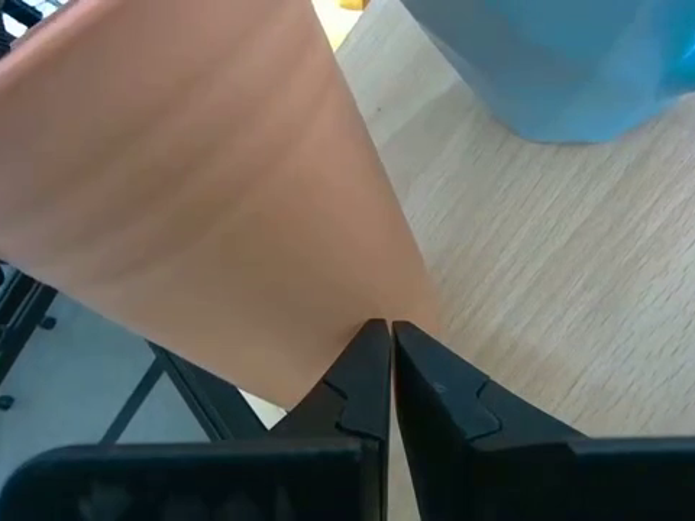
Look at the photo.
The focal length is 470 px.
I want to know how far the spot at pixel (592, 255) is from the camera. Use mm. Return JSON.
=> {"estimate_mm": 143}
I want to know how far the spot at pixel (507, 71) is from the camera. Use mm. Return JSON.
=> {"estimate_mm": 120}
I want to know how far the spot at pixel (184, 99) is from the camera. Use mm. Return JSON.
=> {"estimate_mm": 65}
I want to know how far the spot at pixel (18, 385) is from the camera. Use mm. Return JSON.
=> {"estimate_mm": 2062}
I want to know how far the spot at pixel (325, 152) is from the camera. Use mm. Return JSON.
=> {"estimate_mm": 90}
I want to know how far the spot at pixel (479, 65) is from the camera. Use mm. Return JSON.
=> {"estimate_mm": 123}
